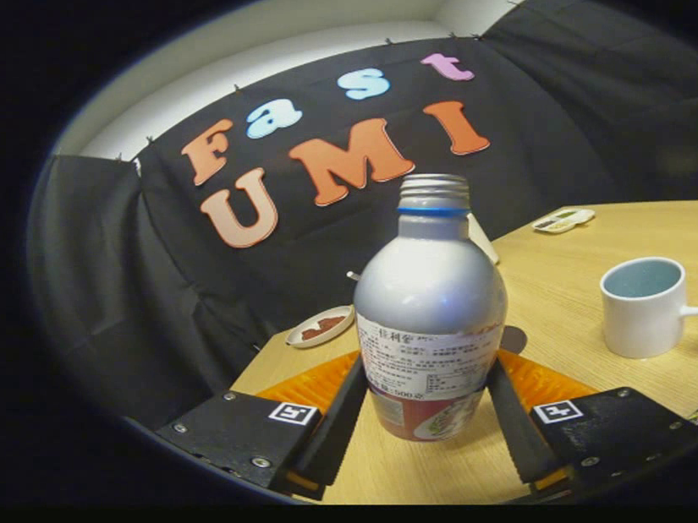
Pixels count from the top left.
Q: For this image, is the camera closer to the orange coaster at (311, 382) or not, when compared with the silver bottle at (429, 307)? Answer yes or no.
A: no
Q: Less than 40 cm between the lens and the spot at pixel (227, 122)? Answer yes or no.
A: no
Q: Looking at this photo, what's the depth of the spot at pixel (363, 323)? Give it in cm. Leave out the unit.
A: 10.5
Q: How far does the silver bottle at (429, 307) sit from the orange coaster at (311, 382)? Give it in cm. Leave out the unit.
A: 6.6
